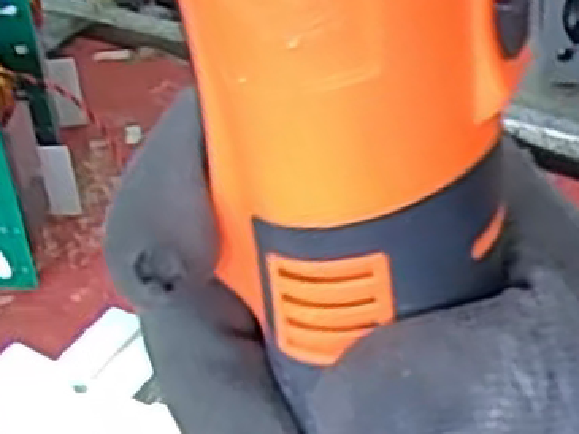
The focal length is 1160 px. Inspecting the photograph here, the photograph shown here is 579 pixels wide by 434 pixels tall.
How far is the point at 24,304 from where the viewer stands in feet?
2.203

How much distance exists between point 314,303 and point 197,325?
0.030 m

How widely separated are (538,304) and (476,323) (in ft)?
0.037

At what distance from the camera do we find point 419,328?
167 millimetres

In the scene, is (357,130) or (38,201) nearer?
(357,130)

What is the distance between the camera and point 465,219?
16.6cm

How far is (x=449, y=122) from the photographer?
0.153m

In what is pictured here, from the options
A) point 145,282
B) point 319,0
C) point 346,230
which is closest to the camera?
point 319,0

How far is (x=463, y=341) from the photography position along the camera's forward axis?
0.542ft

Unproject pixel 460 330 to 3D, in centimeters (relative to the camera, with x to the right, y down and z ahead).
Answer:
(2.5, 1.6, 16.6)

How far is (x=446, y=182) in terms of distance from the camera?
0.522 ft

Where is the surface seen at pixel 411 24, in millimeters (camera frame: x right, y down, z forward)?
(15, -23, 142)

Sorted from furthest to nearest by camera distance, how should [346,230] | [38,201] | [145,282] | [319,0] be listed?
[38,201] > [145,282] > [346,230] > [319,0]

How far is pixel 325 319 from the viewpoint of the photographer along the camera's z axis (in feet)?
0.577

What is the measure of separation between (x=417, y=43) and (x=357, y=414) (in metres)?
0.054

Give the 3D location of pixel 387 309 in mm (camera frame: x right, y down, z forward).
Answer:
(15, 14, 172)

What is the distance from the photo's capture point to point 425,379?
16.3cm

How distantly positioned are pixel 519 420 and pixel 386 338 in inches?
0.87

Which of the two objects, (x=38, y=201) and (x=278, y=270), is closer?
(x=278, y=270)

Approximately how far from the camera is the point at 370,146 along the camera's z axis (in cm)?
15.2

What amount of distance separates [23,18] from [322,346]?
544mm

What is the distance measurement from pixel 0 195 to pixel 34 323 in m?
0.076
